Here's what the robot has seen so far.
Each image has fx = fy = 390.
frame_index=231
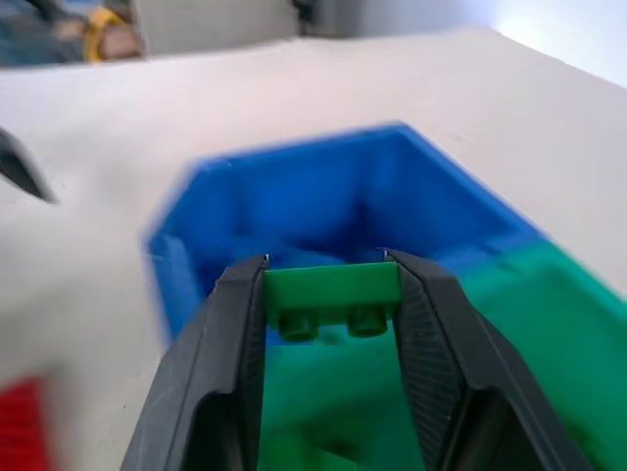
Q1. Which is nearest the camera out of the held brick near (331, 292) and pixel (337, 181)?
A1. the held brick near (331, 292)

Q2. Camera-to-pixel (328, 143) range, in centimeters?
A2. 22.8 centimetres

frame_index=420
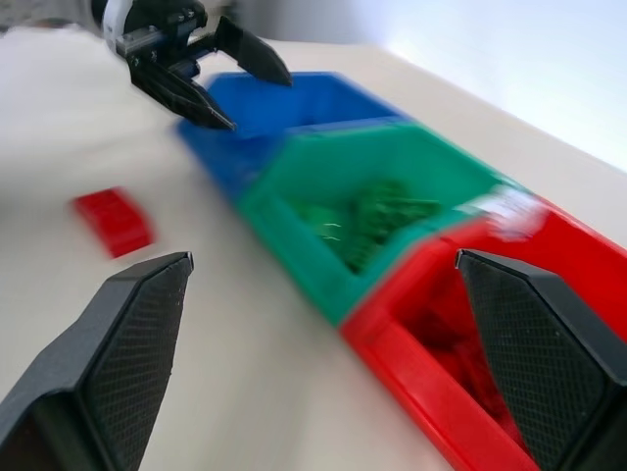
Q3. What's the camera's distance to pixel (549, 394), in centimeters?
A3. 6.6 centimetres

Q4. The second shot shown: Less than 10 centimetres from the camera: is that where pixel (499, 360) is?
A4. yep

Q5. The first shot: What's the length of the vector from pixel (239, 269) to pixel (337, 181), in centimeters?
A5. 16.6 centimetres

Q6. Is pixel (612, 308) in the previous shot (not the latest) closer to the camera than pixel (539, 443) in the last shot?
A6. nope

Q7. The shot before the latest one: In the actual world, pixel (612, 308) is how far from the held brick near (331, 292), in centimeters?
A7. 14.0 centimetres

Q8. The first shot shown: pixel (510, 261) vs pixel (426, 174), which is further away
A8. pixel (426, 174)

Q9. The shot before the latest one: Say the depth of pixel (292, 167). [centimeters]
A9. 22.4 centimetres

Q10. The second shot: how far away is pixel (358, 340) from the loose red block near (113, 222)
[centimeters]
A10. 17.7 centimetres

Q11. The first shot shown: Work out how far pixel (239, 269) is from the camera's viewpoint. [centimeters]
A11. 8.6 centimetres

